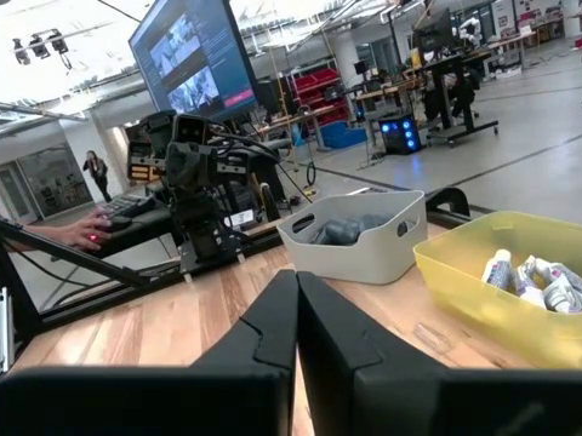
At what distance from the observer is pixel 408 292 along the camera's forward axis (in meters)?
0.494

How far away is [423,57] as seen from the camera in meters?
4.784

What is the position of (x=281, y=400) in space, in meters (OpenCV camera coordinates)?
(-0.001, 0.018, 0.039)

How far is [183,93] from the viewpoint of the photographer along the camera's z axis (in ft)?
4.369

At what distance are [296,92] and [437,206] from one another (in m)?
5.366

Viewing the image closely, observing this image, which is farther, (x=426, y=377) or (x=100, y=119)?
(x=100, y=119)

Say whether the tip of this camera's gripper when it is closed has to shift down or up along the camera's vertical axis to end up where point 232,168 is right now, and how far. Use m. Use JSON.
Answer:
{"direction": "up", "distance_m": 0.095}

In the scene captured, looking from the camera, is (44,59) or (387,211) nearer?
(387,211)

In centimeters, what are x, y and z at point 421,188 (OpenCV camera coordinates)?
(119.4, -27.4, 375.5)

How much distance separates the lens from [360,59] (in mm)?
5656

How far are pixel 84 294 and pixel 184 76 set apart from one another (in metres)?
0.797

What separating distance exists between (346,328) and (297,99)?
5.975 m

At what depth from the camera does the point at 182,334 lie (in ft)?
1.800

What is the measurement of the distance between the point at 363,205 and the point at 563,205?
8.299 feet

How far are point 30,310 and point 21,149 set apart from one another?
521.7 centimetres

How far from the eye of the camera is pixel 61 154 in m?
4.995

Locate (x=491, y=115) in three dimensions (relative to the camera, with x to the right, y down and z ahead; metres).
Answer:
(2.701, -1.387, 5.564)

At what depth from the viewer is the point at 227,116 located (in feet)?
3.917

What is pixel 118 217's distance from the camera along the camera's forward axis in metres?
1.128

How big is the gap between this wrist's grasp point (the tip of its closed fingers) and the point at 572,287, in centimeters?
37.6

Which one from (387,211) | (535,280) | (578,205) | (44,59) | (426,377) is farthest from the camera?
(44,59)

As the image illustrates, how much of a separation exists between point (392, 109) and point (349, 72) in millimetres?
854

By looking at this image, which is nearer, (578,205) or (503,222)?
(503,222)

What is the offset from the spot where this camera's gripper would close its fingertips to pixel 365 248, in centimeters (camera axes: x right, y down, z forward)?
(9.2, 2.0, 40.1)

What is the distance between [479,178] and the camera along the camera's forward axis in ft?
11.682

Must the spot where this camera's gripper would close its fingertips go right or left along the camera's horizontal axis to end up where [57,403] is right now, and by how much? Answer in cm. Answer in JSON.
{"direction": "left", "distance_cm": 2.3}

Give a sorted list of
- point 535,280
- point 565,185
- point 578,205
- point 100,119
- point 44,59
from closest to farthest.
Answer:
point 535,280
point 578,205
point 565,185
point 44,59
point 100,119
